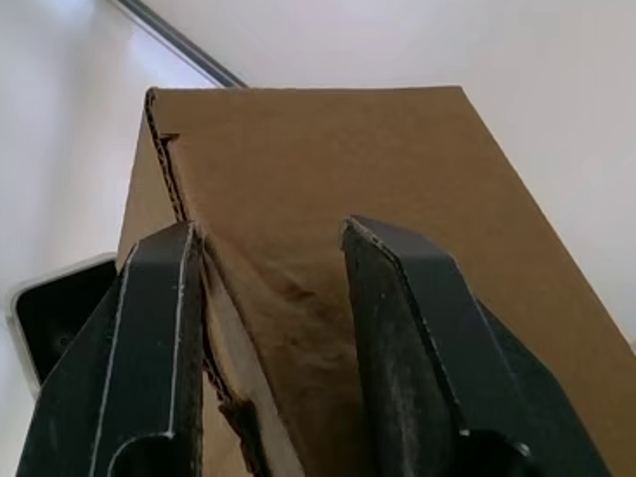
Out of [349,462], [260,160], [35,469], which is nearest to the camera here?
[35,469]

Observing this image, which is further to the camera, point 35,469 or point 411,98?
point 411,98

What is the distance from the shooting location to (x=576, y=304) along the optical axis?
0.12 metres

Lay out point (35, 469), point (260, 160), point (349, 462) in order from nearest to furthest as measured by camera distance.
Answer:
point (35, 469)
point (349, 462)
point (260, 160)

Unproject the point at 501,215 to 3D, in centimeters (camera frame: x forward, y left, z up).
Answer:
(12.8, -3.3, 0.4)

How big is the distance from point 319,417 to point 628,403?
53 millimetres

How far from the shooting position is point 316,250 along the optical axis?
0.11 meters

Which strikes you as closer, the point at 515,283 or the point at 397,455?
the point at 397,455

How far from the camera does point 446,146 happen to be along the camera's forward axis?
136 millimetres

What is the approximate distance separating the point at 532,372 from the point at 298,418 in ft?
0.10

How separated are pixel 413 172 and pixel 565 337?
38mm

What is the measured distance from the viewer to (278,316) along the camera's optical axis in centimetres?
9.6

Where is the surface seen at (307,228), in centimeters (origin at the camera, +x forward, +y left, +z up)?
(11.0, 0.2, 0.2)

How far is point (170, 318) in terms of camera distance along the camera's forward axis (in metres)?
0.07

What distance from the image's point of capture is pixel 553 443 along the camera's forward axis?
2.57 inches

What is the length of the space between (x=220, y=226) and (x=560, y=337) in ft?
0.19

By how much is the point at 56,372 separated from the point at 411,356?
0.04 metres

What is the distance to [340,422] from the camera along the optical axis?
0.09m

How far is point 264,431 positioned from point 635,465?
0.05 m

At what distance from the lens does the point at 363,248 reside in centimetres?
8.9

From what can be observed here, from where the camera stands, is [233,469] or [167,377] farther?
[233,469]

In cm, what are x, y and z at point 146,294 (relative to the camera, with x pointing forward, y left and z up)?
(7.4, 1.9, -0.6)

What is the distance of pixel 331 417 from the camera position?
0.289 feet
